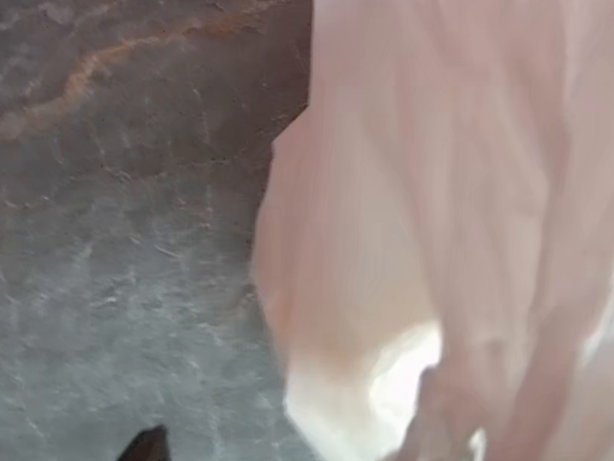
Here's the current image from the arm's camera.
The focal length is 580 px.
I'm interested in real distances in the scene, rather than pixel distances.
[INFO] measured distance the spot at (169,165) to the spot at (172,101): 25 millimeters.
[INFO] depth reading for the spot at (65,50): 231 millimeters.
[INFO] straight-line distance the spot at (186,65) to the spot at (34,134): 64 millimeters.
